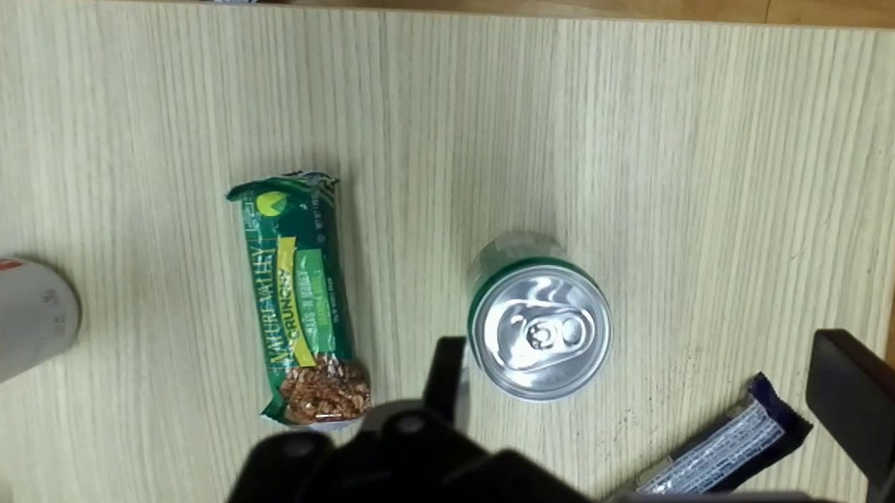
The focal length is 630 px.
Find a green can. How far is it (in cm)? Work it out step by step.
Position in the image: (539, 316)
Edges: (468, 317), (609, 317)
Apparent span = 609 - 468 = 141 px
Physical span ~ 5.3 cm
Depth = focal length * physical span / apparent span = 630 * 5.3 / 141 = 23.7 cm
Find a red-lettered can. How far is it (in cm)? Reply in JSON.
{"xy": [20, 309], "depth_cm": 28.5}
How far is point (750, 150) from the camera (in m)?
0.331
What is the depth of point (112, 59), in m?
0.304
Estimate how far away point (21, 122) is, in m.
0.308
